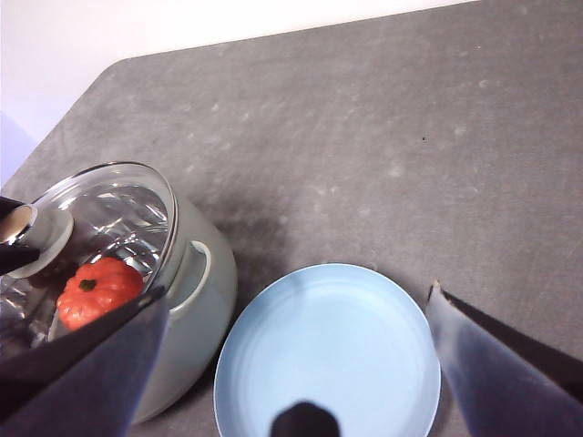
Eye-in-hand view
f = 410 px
Where along the depth axis is the pumpkin at (98,289), counting from the camera? [cm] Leave out the unit.
38.4
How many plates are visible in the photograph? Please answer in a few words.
One plate
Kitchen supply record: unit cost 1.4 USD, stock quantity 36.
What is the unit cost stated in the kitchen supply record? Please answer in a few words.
1.4 USD
I'm trying to figure out if the blue plate at (327,350) or the spot at (196,301) is closer to the camera. Which?
spot at (196,301)
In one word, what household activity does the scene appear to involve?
Cooking
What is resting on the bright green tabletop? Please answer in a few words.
The tabletop is grey, not green.
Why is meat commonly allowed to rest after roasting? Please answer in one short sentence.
Resting helps the meat retain its juices when it is cut.
camera to the table at (383,118) distance pls
[cm] Leave out the unit.
53.9
